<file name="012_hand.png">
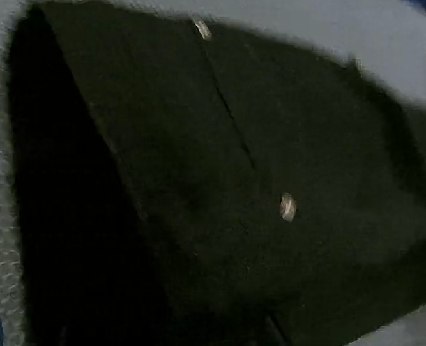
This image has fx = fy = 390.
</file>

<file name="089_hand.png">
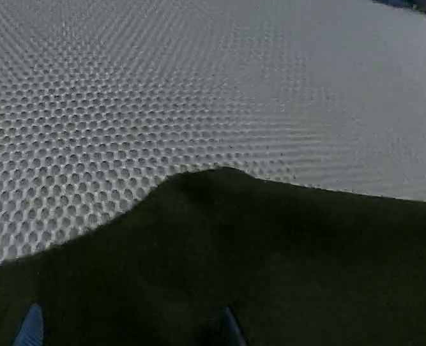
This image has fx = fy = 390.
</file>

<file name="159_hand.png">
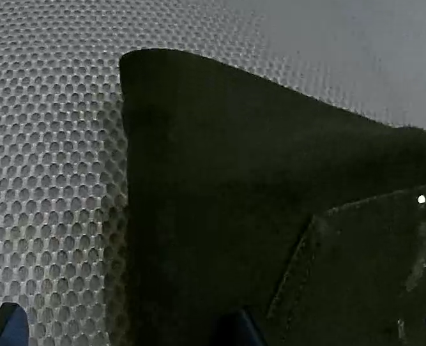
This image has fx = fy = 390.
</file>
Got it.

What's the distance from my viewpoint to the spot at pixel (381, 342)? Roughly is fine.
approximately 125 millimetres
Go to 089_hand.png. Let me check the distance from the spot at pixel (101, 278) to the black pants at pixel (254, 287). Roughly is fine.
approximately 55 millimetres
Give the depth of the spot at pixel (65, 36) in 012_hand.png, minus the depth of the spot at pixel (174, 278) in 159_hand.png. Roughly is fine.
45 millimetres
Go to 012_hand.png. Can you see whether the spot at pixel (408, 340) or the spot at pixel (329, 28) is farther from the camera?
the spot at pixel (329, 28)
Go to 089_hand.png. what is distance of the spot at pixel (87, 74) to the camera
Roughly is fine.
approximately 209 millimetres
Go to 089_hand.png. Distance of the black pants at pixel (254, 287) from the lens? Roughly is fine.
approximately 138 millimetres
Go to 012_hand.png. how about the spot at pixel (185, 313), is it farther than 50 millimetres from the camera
yes
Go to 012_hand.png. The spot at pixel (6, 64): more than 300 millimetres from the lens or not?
no
